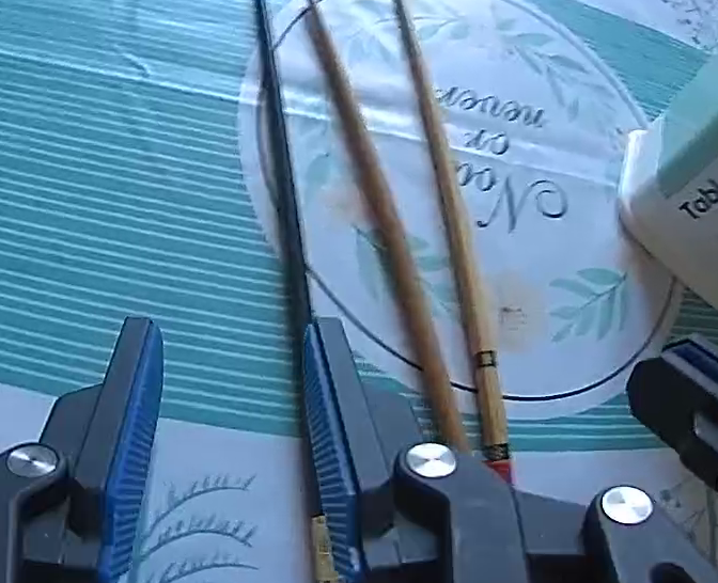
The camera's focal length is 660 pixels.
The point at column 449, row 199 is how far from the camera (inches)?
Close to 8.9 in.
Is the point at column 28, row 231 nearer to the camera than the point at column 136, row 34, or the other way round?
Going with the point at column 28, row 231.
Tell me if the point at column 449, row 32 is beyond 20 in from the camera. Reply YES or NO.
NO
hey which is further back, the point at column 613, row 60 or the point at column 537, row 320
Probably the point at column 613, row 60.
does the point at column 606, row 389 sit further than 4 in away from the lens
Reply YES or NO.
YES
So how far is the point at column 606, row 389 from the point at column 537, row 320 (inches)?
1.4 in or so.
